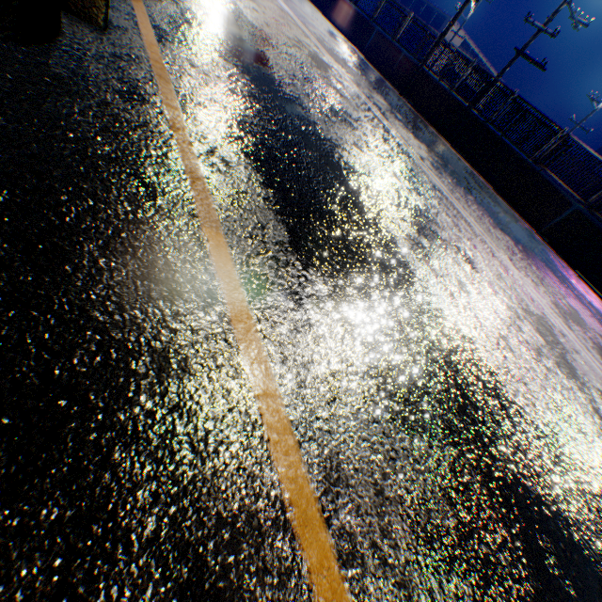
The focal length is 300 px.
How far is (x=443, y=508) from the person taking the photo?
1538 mm

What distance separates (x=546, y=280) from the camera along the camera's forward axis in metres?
6.68

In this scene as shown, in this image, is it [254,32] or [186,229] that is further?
[254,32]

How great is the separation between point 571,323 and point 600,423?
2.85 meters

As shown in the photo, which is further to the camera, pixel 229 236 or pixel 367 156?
pixel 367 156

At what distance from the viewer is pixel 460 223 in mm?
5500

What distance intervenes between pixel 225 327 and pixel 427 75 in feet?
57.8

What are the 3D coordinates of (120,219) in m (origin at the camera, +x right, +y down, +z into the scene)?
(-0.92, -0.41, 1.53)

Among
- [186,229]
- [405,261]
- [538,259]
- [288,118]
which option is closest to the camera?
[186,229]

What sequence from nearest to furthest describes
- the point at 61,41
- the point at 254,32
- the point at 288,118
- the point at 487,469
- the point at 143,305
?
the point at 143,305 → the point at 487,469 → the point at 61,41 → the point at 288,118 → the point at 254,32

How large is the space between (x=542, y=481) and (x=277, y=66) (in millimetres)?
6483

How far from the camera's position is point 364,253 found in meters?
2.75

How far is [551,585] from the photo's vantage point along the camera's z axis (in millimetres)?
1617

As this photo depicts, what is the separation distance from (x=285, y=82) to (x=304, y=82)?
0.92 metres

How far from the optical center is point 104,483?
92 cm

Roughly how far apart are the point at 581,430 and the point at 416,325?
220cm

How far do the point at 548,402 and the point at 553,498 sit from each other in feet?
3.89

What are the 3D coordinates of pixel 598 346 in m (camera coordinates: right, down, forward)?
(5.50, 0.84, 5.56)

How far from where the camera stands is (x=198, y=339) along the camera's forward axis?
1.37 meters

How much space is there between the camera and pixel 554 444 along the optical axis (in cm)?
254

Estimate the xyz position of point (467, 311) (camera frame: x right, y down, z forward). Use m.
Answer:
(1.78, 0.12, 3.22)

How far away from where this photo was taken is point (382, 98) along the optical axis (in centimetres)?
1038
